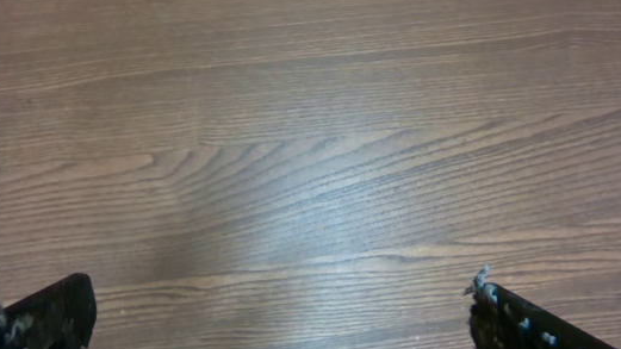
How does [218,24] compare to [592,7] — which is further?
[592,7]

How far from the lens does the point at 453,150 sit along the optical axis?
42.0 cm

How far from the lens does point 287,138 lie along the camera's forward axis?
0.40 m

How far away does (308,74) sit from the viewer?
41.8cm

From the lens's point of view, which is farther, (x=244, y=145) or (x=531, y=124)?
(x=531, y=124)

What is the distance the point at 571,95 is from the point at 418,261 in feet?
0.87

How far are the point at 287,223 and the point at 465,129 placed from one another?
0.22 m

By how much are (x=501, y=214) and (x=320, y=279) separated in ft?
0.66

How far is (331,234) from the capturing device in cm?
38.5

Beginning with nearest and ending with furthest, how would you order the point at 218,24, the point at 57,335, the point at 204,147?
the point at 57,335
the point at 204,147
the point at 218,24

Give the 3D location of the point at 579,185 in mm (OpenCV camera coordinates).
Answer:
(288, 11, 429)

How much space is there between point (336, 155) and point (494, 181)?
16.9cm

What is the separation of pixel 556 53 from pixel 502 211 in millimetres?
207

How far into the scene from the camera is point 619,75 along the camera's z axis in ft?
1.52

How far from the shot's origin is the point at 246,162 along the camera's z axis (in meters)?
0.39

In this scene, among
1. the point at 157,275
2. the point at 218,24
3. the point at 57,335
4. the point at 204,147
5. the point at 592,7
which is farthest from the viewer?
the point at 592,7

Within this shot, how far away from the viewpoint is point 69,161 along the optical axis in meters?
0.37

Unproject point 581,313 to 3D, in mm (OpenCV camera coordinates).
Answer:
(268, 138, 401)

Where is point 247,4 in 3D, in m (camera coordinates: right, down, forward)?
(-0.071, -0.192, 0.426)

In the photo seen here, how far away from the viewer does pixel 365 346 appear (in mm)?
369

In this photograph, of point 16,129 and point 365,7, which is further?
point 365,7

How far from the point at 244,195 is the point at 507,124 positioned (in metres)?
0.29

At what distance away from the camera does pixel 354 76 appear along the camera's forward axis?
1.390 feet
